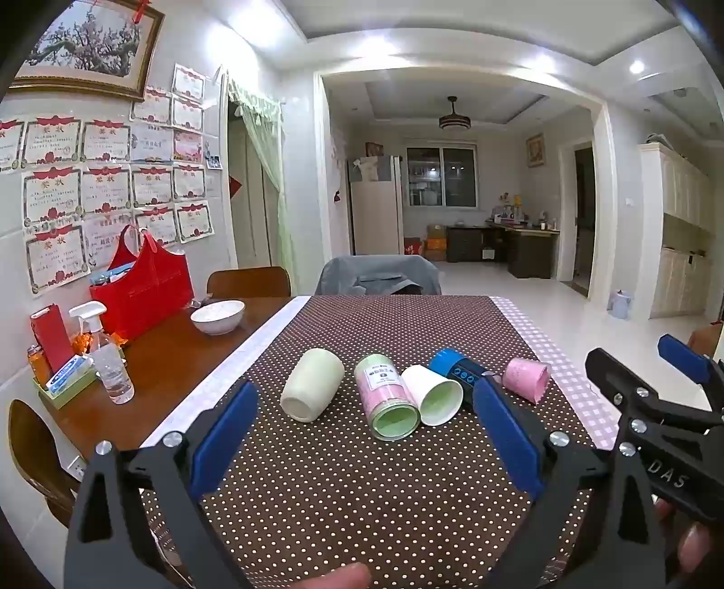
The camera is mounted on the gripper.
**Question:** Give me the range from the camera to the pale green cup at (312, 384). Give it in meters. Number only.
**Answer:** 0.377

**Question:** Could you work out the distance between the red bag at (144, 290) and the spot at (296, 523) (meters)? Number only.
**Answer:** 0.838

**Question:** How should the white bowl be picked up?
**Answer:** Grip it gently by the rim and keep it level, so that it doesn't tip or slip.

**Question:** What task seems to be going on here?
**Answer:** Someone seems to be using hand-held grippers to pick up or set upright the cups and containers lying on the table.

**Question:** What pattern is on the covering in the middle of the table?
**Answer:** White polka dots on dark brown

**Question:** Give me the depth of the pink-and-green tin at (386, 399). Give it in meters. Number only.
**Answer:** 0.339

